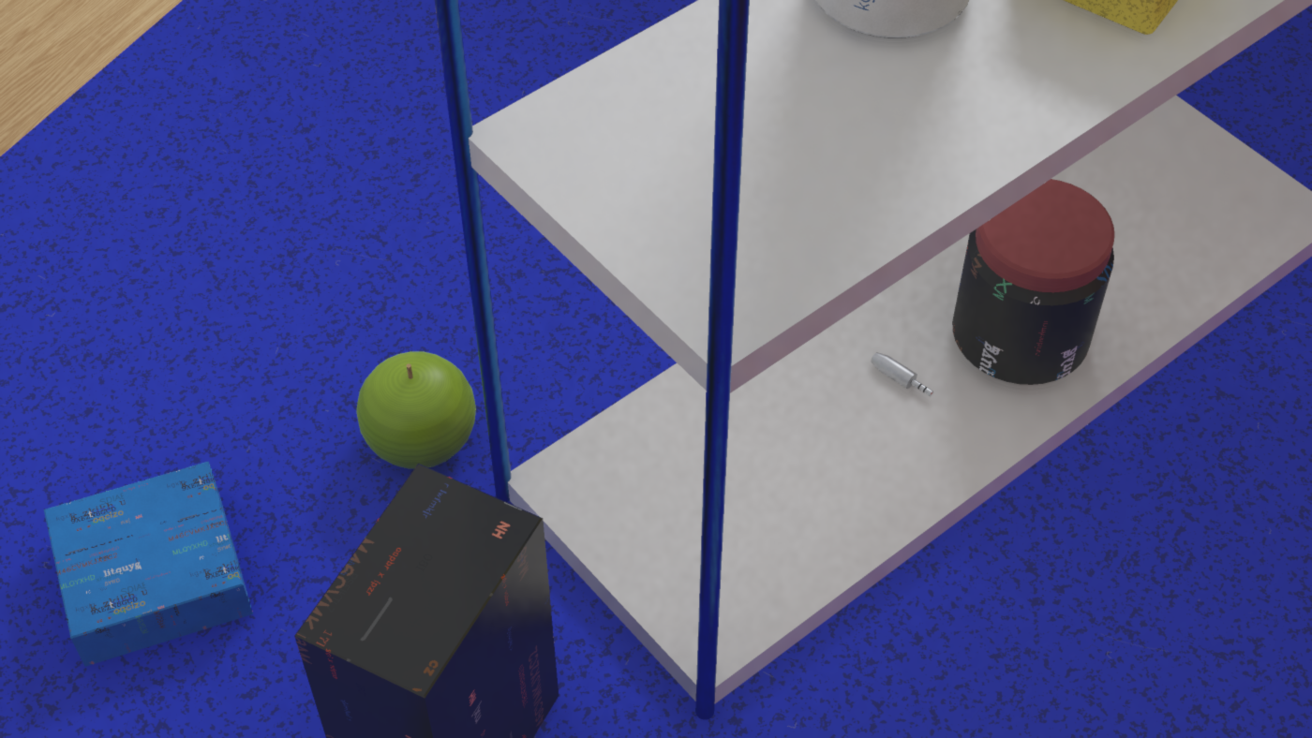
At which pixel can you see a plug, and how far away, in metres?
(898, 372), 1.040 metres

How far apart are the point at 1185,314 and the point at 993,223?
0.158 m

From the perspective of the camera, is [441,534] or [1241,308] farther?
[1241,308]

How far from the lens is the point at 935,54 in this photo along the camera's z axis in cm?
83.1

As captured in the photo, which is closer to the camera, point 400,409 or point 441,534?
point 441,534

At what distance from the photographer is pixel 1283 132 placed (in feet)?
3.908

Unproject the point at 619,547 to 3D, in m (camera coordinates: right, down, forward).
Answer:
(-0.019, 0.094, 0.982)

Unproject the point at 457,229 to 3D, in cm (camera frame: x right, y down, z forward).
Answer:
(-12.1, -8.5, 114.1)

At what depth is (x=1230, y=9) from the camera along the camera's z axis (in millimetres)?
849

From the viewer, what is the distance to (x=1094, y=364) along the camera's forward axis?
105.5 cm

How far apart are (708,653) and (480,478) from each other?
203mm

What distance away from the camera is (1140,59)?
0.829 m

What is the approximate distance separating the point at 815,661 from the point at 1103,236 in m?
0.270

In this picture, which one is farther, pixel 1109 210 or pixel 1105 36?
pixel 1109 210

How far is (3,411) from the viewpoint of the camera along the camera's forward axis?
1.058 metres

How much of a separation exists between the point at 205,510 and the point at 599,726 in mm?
236

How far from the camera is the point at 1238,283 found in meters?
1.091

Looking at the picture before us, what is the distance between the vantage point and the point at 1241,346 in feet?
3.560
